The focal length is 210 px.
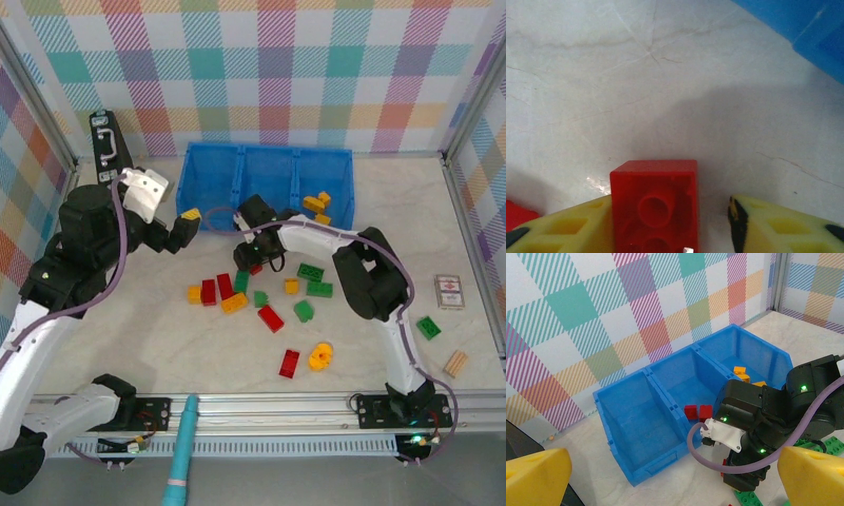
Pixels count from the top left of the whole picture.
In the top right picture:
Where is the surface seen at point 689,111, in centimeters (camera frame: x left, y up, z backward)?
(-0.8, 0.7, -9.3)

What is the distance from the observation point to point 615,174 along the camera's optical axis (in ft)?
0.25

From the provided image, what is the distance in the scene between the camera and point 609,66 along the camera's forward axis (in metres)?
0.10

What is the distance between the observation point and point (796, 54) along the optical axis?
83 mm

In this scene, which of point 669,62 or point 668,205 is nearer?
point 668,205

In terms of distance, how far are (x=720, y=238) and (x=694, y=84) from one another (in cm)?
7.2

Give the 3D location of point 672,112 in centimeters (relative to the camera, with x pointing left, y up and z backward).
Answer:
(0.0, 0.7, -9.4)

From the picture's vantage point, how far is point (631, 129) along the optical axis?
0.322ft

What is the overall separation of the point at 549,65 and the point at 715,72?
3.20 inches

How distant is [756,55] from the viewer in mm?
86

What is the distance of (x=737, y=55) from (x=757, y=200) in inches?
2.36

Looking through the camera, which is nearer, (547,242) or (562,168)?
(547,242)

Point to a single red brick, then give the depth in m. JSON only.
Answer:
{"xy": [654, 202], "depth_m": 0.075}

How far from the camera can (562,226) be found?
7.0cm

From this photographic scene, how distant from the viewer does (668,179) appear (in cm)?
7.5

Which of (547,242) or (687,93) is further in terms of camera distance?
(687,93)

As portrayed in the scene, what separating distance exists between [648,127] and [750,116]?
1.80 inches

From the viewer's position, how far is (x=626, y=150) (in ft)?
0.33
